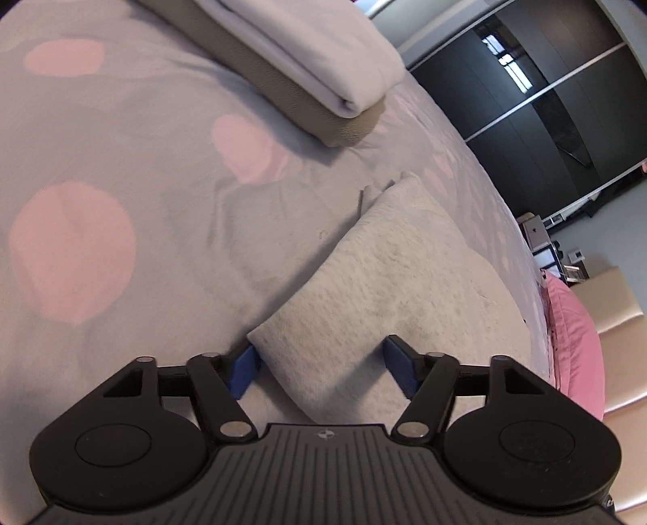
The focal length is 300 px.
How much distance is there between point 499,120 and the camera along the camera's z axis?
1.774 meters

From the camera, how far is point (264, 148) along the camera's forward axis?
22.4 centimetres

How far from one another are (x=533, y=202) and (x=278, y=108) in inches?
96.58

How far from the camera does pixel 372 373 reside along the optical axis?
0.157m

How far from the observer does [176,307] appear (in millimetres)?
135

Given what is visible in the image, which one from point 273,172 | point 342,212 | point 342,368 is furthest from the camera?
point 342,212

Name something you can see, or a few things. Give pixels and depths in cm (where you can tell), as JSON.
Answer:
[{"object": "dark wardrobe", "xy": [546, 101], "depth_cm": 150.1}, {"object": "pink pillow", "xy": [574, 343], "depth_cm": 80.9}, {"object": "grey bedspread", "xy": [121, 161], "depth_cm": 13.9}, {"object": "fuzzy off-white garment", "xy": [388, 282]}]

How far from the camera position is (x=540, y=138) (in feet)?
5.511

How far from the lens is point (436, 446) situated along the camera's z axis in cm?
5.7

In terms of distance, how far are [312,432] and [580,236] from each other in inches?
104.30

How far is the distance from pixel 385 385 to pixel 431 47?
2380 mm

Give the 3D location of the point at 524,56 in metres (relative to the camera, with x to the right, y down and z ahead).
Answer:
(1.438, -1.568, 1.395)

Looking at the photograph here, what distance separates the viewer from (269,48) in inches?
7.69

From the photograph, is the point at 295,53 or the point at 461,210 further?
the point at 461,210

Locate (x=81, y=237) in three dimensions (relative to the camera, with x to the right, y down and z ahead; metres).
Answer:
(-0.120, -0.017, 0.111)

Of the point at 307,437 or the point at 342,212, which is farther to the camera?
the point at 342,212

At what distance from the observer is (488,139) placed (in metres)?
1.890

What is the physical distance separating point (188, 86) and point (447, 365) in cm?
25.8
